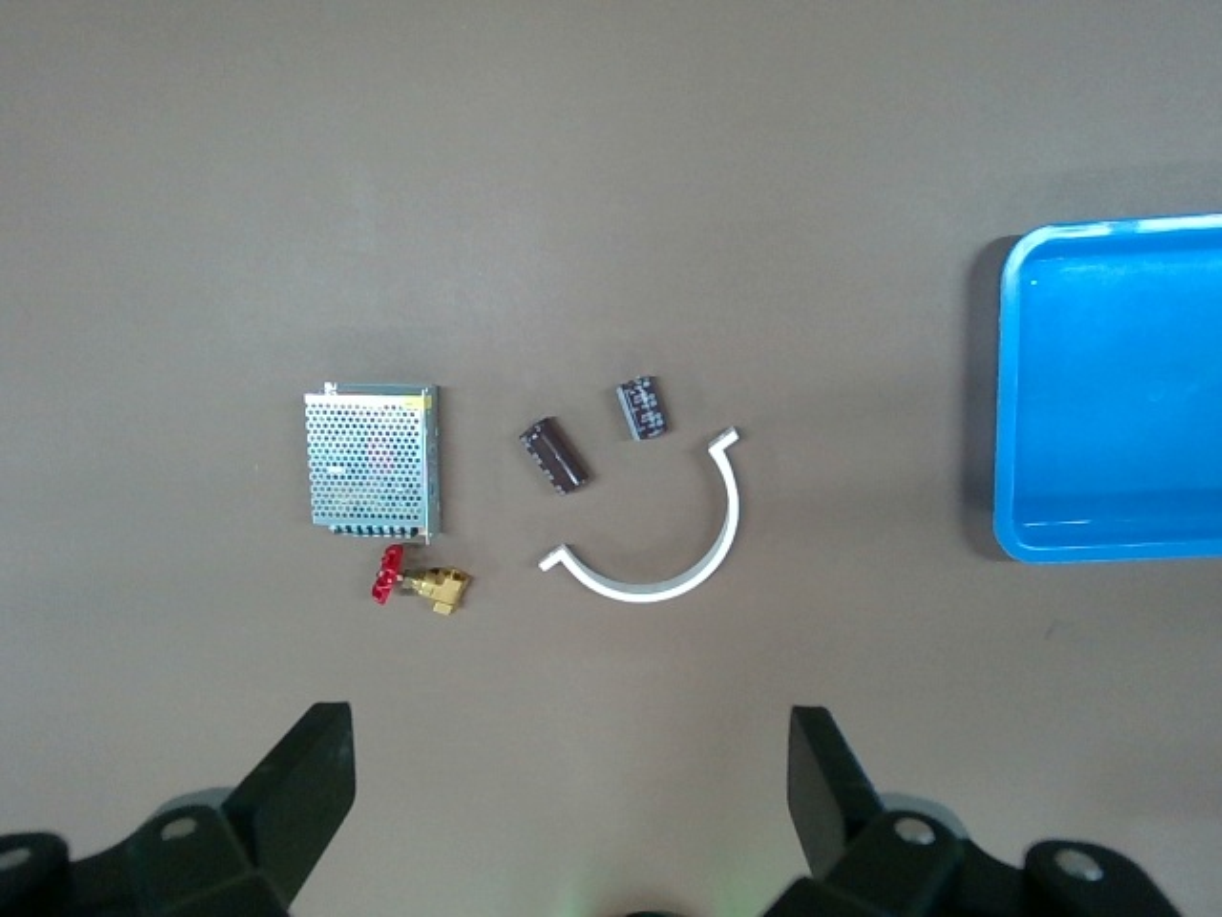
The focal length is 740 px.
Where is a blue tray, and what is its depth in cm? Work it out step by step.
Position in the image: (1110, 367)
Edge pixels: (1108, 222), (1108, 558)
Apparent size = 558 − 222 = 336 px
Real size ≈ 26.2 cm
Distance from the camera = focal length × real size / apparent size = 740 × 26.2 / 336 = 57.7 cm
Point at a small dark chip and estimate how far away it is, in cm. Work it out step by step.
Position in the image: (548, 447)
Edge pixels: (534, 425), (576, 489)
Apparent size = √((576 − 534)² + (489 − 425)²) = 77 px
Real size ≈ 6.3 cm
Distance from the camera = focal length × real size / apparent size = 740 × 6.3 / 77 = 60.5 cm
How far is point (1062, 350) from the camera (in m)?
0.592
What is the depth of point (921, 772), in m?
0.669
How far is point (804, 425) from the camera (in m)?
0.616
